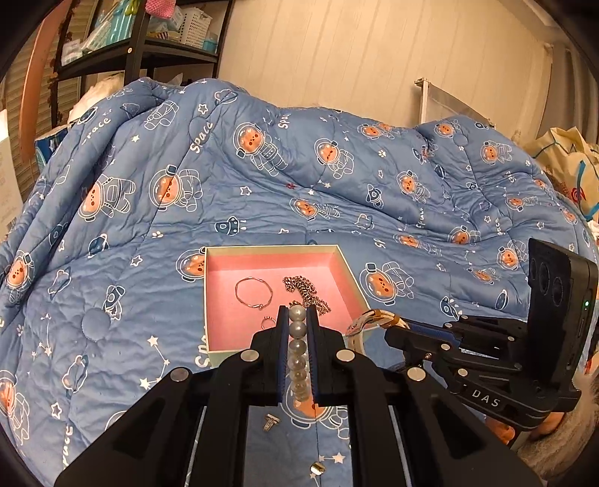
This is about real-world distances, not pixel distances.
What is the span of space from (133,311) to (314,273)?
277mm

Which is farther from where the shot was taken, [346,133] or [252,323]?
[346,133]

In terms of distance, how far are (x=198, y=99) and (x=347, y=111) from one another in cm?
105.5

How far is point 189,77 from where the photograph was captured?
94.2cm

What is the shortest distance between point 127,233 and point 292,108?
525 mm

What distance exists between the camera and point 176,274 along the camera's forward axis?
0.30 metres

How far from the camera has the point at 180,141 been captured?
1.101 feet

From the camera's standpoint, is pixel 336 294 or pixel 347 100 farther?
pixel 347 100

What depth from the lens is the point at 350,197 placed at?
1.782 feet

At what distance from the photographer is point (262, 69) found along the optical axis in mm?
974

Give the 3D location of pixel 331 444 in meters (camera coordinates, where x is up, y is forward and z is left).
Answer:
(-0.203, 0.179, -0.035)

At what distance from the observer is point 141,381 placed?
17.7 centimetres

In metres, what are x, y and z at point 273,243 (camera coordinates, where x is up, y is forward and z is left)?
(0.016, 0.398, 0.044)

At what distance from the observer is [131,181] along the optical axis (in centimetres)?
29.3

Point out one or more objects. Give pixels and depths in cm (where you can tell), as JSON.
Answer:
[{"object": "thin bangle", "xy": [253, 293]}, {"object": "quilt", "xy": [262, 180], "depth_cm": 48.0}, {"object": "small ring", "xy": [267, 321]}, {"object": "silver chain", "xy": [308, 295]}, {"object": "pearl bracelet", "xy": [297, 346]}]

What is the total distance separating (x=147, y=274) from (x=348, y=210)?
0.45m

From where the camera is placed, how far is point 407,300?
362 mm

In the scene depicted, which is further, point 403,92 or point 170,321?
point 403,92
